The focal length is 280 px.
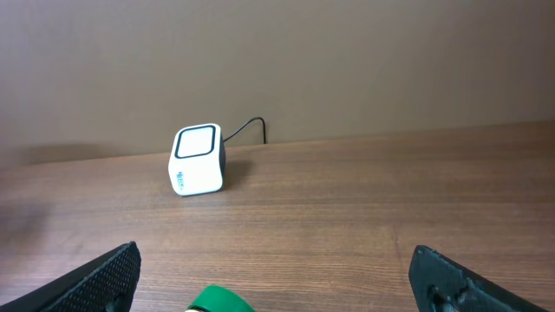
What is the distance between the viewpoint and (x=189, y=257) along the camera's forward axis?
36.0cm

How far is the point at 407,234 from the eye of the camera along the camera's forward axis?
1.116ft

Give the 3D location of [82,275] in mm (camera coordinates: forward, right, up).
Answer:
(69, -48, -30)

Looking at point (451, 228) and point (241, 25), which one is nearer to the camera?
point (451, 228)

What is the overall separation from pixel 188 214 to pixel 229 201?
0.067 meters

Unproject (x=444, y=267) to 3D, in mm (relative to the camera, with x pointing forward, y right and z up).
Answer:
(76, 46, -31)

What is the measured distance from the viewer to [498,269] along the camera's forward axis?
28.1 cm

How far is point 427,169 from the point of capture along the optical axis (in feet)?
1.502

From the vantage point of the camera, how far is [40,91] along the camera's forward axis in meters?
0.661

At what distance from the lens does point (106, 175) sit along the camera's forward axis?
627 millimetres

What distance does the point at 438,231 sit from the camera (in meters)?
0.337

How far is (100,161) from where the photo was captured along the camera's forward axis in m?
0.708

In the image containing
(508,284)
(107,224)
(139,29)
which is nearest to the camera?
(508,284)

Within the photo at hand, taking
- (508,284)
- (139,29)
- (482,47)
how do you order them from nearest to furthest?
1. (508,284)
2. (482,47)
3. (139,29)

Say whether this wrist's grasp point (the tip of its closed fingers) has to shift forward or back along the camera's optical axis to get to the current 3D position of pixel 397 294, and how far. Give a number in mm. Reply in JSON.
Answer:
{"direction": "forward", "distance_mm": 179}

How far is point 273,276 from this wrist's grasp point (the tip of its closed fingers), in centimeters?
24.2

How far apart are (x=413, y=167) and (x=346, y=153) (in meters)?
0.124

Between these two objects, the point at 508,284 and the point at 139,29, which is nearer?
the point at 508,284

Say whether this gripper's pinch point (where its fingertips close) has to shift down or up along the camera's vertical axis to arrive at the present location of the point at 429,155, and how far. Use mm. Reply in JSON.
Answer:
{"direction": "up", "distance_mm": 34}

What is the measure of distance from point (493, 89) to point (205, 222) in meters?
0.579

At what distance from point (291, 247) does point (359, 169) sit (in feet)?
0.682

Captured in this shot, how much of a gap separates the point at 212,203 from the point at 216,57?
0.297m

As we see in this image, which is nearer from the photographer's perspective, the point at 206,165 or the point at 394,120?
the point at 206,165

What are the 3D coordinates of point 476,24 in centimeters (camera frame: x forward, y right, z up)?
(48.3, 35.0, 22.7)

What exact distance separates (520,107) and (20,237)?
0.929 m

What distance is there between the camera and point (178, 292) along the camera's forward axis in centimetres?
31.4

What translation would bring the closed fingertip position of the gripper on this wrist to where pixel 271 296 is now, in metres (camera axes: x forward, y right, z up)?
(0.197, -0.003, -0.113)
